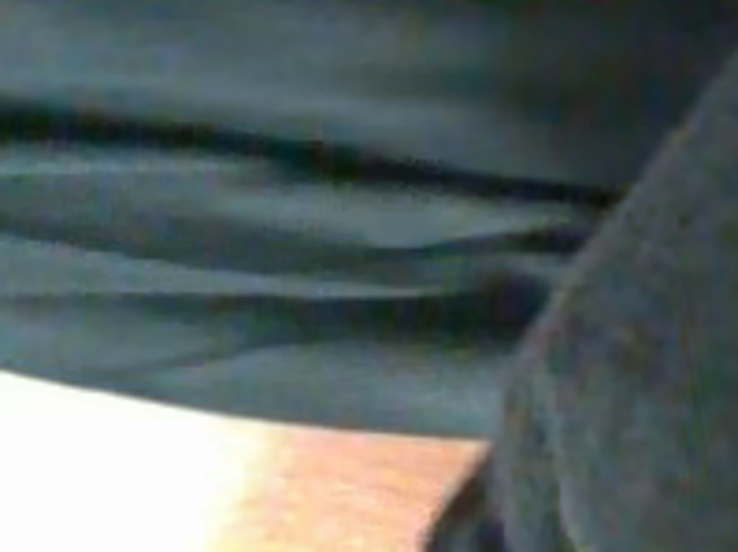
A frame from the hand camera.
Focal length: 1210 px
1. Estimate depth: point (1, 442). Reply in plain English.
The distance from the camera to point (1, 442) is 300 millimeters.
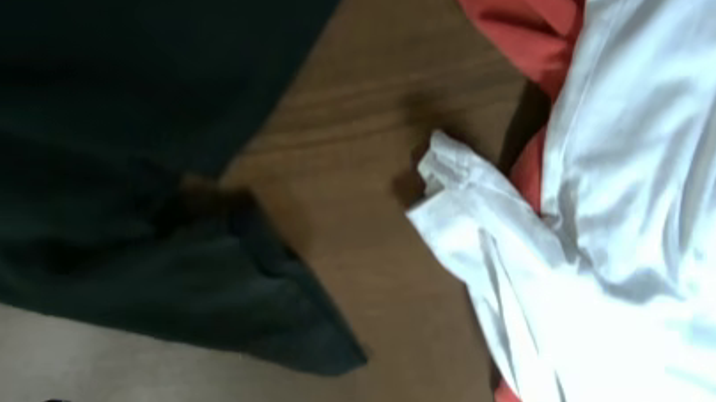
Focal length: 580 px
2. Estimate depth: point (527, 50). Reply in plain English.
The distance from the camera to point (527, 50) is 264 millimeters.
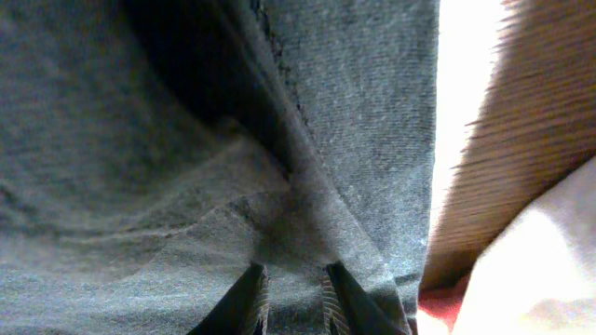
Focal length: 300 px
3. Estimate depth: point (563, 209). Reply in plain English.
The distance from the camera to point (563, 209) is 61 millimeters.
